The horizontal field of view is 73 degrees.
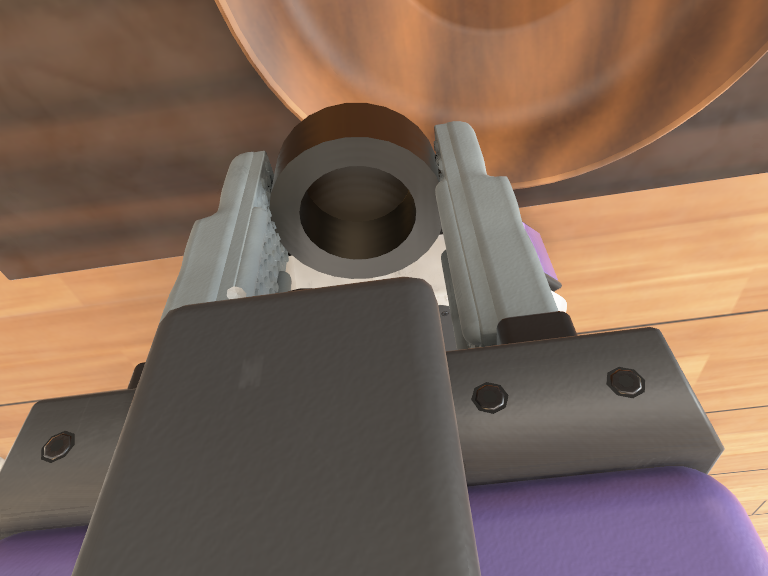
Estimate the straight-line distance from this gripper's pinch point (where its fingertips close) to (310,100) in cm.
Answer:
7.4

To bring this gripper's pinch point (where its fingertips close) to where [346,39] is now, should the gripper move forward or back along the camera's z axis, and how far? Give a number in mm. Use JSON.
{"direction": "forward", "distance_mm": 62}

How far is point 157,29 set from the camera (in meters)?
0.23

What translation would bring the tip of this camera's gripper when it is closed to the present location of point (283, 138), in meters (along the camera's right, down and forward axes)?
(-0.043, -0.044, 0.110)

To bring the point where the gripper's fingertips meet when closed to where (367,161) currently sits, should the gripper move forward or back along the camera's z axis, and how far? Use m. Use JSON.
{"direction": "back", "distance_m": 0.024}

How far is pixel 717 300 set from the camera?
99.7 cm

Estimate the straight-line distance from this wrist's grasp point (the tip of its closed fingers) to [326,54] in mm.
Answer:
90

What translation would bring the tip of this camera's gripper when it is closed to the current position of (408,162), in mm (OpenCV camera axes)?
(14, 1, -24)

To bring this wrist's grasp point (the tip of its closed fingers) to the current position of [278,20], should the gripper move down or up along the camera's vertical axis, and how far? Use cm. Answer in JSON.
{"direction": "up", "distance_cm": 6.9}

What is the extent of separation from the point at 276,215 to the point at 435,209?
43 mm

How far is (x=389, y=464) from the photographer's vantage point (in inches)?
1.64

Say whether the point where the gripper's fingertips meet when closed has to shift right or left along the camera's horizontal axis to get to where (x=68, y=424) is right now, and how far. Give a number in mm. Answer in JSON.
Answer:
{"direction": "left", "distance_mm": 38}

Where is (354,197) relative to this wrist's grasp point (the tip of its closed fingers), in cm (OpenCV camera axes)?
(-0.1, 0.5, 0.5)

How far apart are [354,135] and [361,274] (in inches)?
1.81

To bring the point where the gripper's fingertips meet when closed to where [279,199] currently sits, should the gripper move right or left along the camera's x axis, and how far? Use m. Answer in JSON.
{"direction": "left", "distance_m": 0.020}

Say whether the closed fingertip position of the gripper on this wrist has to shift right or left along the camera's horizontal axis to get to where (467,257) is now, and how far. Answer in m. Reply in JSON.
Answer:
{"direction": "right", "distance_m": 0.025}

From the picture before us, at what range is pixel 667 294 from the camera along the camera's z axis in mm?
978

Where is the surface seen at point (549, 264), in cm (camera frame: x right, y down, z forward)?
(23.1, -3.3, 72.5)

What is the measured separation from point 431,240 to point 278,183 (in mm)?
46

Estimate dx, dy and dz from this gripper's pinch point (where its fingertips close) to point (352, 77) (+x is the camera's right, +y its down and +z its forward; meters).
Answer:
(-0.006, -0.058, 0.069)
